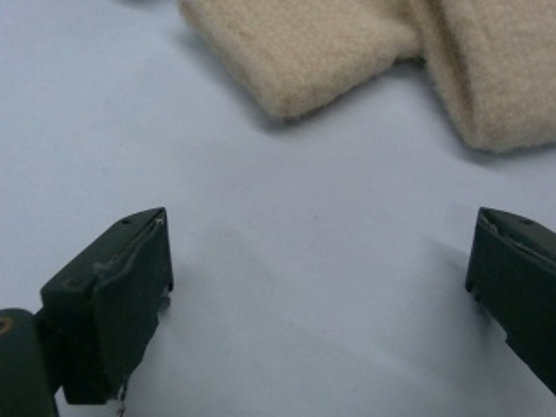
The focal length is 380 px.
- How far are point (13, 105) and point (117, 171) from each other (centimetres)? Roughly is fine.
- 5 cm.
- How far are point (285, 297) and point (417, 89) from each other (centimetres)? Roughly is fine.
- 9 cm.
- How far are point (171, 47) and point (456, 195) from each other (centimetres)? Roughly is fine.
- 12 cm.
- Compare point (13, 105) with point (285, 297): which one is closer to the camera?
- Point (285, 297).
